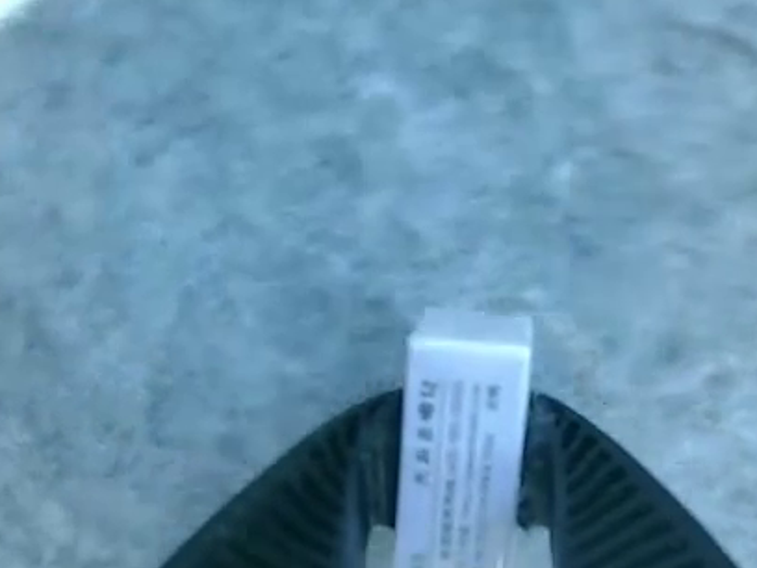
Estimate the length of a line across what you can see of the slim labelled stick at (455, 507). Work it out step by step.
True size ≈ 1.7 cm
Endpoints: (398, 503), (516, 513)
Apparent size = √((516 − 398)² + (513 − 503)²) = 118 px
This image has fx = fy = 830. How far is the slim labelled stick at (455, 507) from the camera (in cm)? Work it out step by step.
Distance from the camera = focal length × true size ÷ apparent size = 830 × 1.7 ÷ 118 = 12.0 cm
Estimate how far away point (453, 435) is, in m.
0.115
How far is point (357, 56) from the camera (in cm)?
13.7
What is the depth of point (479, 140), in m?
0.138
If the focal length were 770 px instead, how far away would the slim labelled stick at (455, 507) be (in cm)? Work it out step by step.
Distance from the camera = focal length × true size ÷ apparent size = 770 × 1.7 ÷ 118 = 11.1 cm
